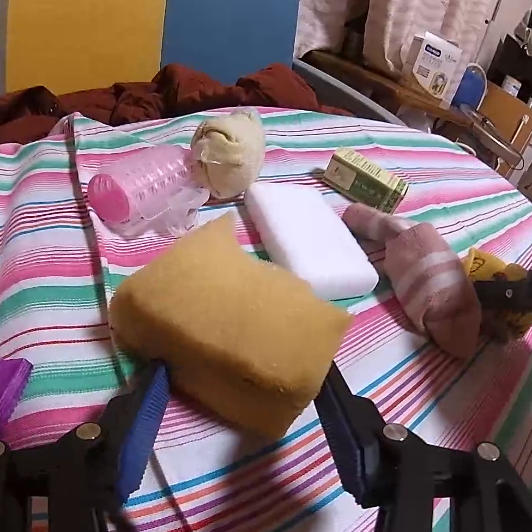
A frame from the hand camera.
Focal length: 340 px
I'm about to grab the sponge @ (245, 338). How wide is it? In metres, please. Return JSON.
Answer:
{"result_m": 0.069}
How much is the distance from the sponge @ (245, 338) to the striped cloth @ (241, 520)? In metres, please. Return JSON.
Answer:
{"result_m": 0.068}
What's the z-distance of the sponge @ (245, 338) from the camera? In metres, please. Return JSON.
Answer:
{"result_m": 0.101}
Let me know the depth of the striped cloth. In metres, please. Return JSON.
Answer:
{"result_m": 0.096}
